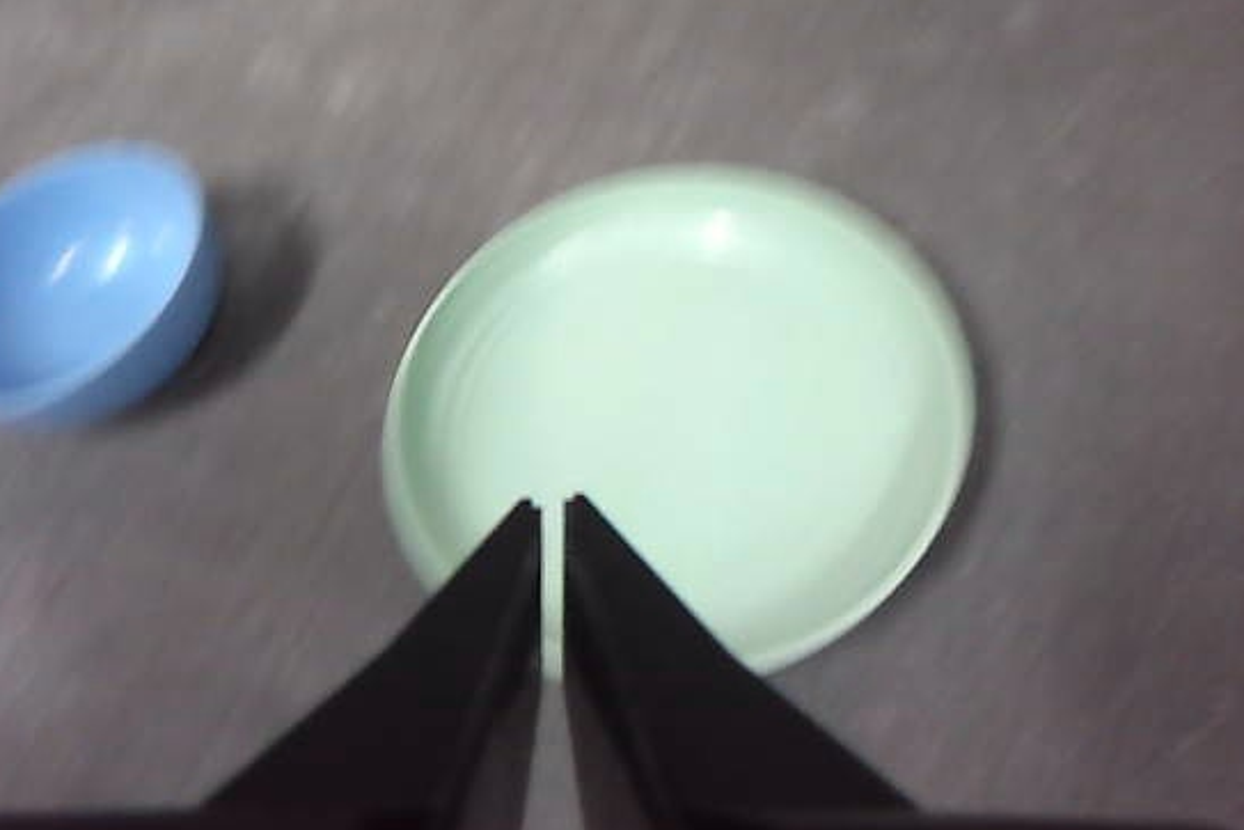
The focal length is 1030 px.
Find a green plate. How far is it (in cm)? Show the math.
Pixel: (715, 354)
Endpoints: (385, 423), (972, 416)
Apparent size = √((972 − 385)² + (423 − 416)²) = 587 px
Real size ≈ 20.1 cm
Depth = focal length × real size ÷ apparent size = 1030 × 20.1 ÷ 587 = 35.3 cm
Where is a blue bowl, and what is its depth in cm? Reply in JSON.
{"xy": [67, 296], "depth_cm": 47.9}
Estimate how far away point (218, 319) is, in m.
0.468
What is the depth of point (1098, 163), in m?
0.398
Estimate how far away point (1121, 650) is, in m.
0.301
